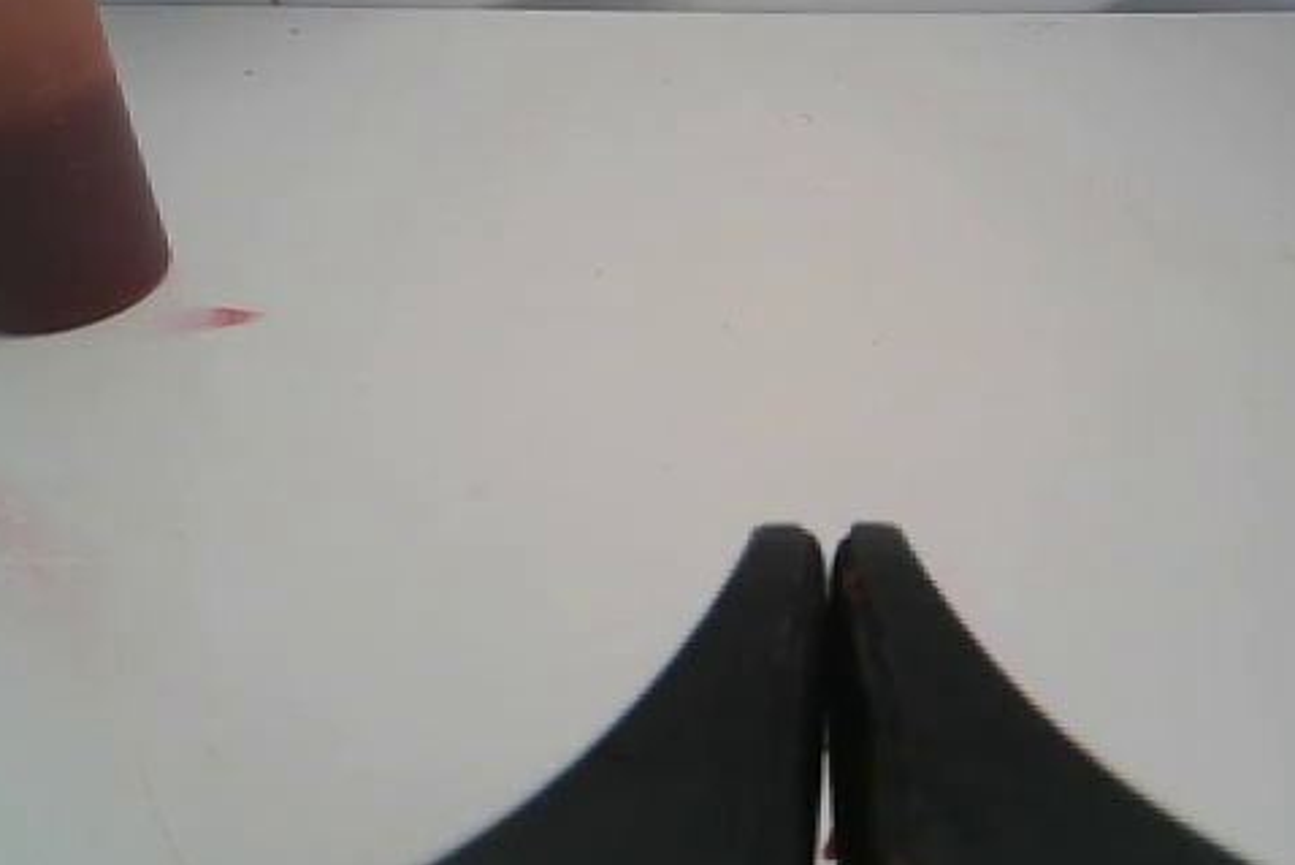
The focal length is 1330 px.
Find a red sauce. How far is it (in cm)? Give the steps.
Location: (52, 229)
Opposite edges: (14, 118), (75, 327)
Apparent size = √((75 - 14)² + (327 - 118)²) = 218 px
Actual size ≈ 7.6 cm
Distance from the camera = focal length × actual size / apparent size = 1330 × 7.6 / 218 = 46.4 cm
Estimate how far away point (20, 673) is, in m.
0.337
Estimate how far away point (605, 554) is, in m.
0.375
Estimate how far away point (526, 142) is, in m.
0.590
